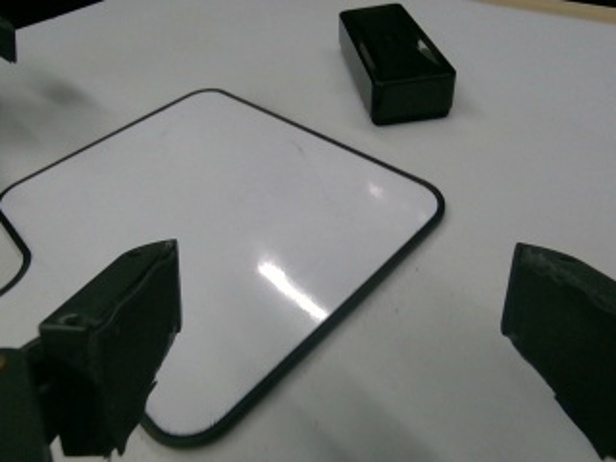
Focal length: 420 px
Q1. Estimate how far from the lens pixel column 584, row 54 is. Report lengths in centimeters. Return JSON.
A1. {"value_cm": 29.7}

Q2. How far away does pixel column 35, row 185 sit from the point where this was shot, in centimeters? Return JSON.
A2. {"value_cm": 24.5}

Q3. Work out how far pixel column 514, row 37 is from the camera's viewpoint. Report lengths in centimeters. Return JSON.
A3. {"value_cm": 32.4}

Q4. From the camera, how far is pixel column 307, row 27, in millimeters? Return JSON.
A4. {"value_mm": 377}

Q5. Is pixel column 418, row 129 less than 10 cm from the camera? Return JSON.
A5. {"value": false}

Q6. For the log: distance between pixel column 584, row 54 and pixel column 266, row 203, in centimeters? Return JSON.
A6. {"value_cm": 25.7}

